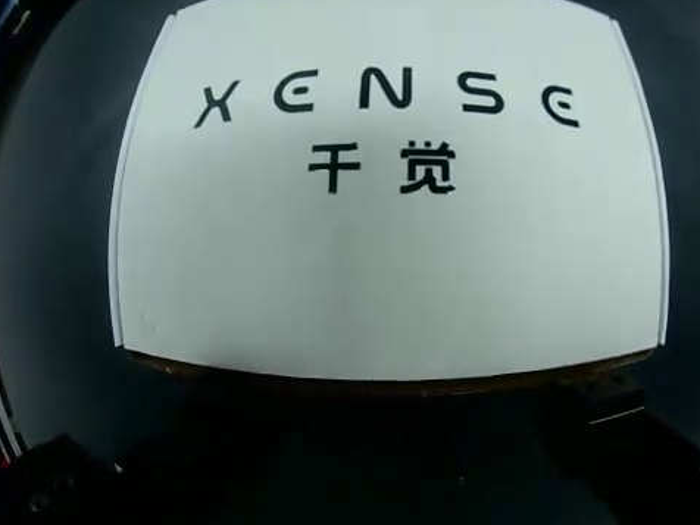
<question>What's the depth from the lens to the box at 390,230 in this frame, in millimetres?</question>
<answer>85 millimetres</answer>
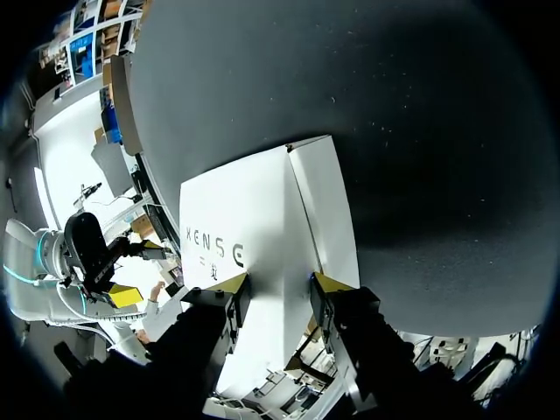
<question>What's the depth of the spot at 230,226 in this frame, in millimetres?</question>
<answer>128 millimetres</answer>
